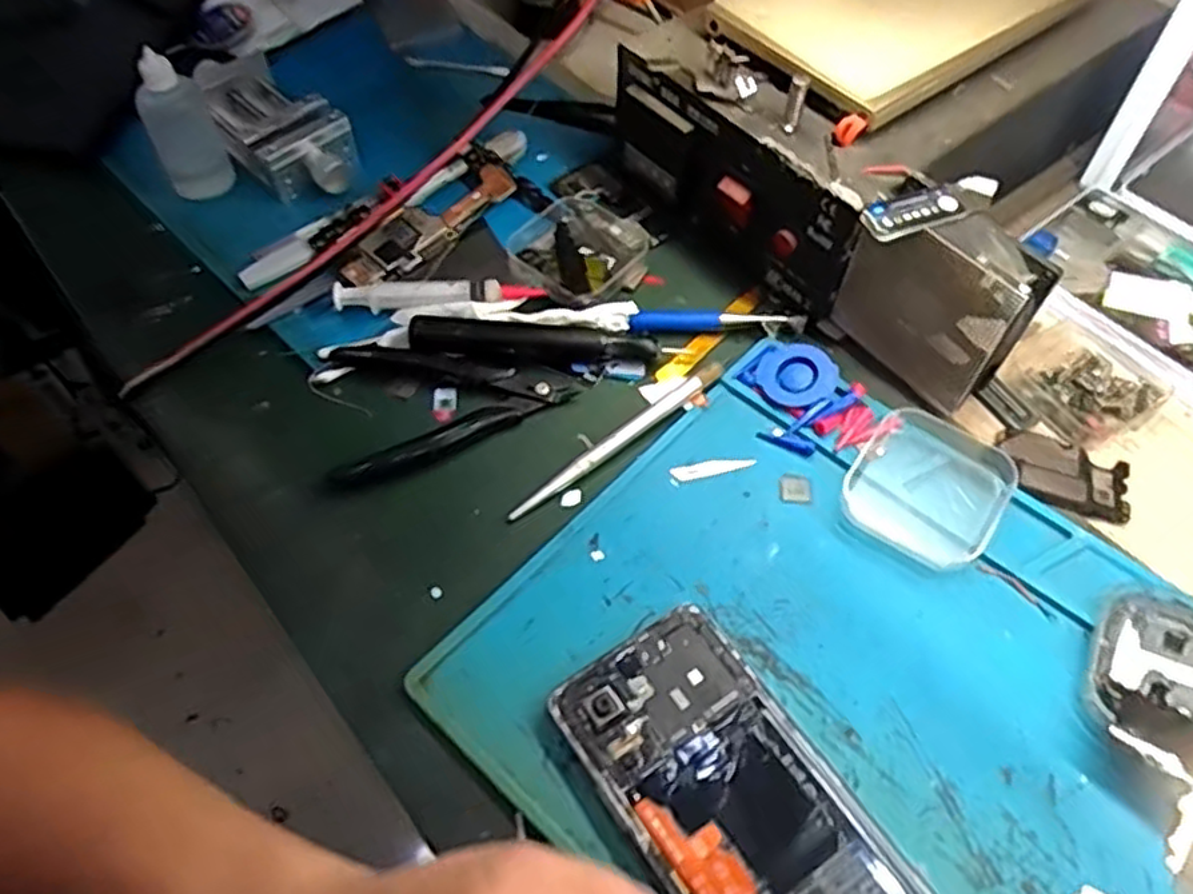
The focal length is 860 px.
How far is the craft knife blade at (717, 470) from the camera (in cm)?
39.9
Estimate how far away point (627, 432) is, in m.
0.401
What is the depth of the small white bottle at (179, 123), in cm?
48.6
